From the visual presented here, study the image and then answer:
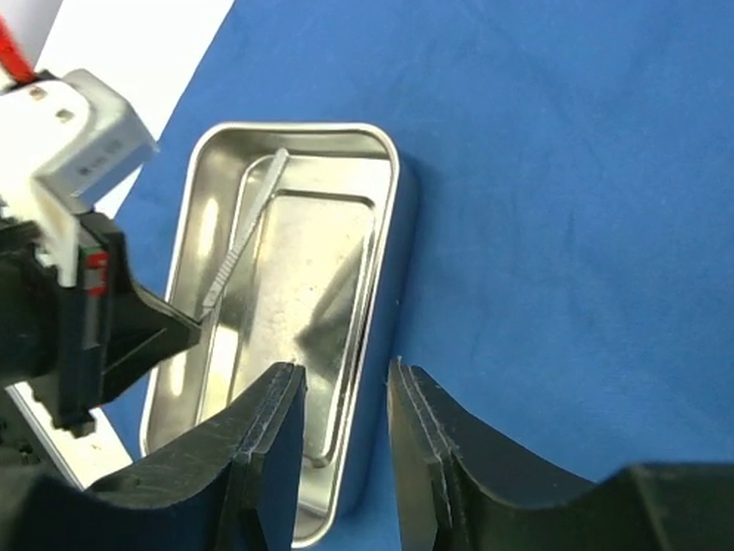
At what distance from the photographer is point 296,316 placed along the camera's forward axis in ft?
1.251

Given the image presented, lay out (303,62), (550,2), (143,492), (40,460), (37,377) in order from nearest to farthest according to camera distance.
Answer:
(143,492)
(37,377)
(550,2)
(303,62)
(40,460)

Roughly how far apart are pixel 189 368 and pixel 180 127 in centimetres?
18.9

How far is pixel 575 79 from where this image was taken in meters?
0.310

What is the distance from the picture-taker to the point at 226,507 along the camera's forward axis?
0.066 metres

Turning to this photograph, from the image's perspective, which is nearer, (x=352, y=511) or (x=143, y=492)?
(x=143, y=492)

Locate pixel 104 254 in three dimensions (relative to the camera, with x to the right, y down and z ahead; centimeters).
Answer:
(-10.5, -0.8, 22.8)

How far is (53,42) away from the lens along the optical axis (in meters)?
0.579

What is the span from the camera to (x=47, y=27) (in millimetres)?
614

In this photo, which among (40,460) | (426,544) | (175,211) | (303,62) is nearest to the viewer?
(426,544)

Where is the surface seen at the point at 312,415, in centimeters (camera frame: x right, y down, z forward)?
(-3.5, 8.9, 36.5)

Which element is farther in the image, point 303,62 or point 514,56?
point 303,62

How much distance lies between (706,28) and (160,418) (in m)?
0.385

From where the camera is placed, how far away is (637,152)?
291 mm

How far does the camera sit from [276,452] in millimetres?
104

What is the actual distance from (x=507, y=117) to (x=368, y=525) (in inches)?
9.64

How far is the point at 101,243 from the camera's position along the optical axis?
22.9 centimetres

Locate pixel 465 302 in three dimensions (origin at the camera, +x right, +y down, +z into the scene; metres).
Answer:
(0.054, 0.015, 0.324)

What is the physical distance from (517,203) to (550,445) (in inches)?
5.01

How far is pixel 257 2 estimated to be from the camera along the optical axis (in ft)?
1.408

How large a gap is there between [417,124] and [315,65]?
0.305 ft

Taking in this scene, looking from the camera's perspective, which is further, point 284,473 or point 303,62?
point 303,62

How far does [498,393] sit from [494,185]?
0.372 ft
